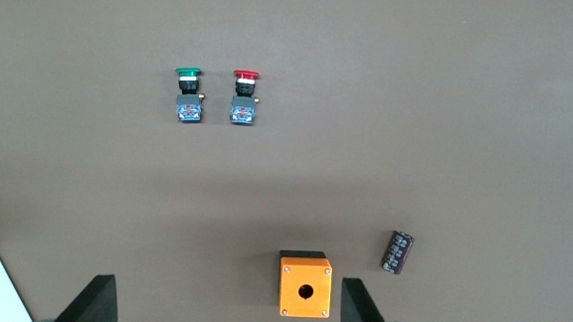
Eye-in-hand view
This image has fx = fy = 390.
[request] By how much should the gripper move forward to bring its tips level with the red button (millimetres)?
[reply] 423
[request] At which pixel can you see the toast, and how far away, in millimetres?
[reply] not in the image
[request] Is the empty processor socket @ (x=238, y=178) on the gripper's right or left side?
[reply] no empty processor socket visible
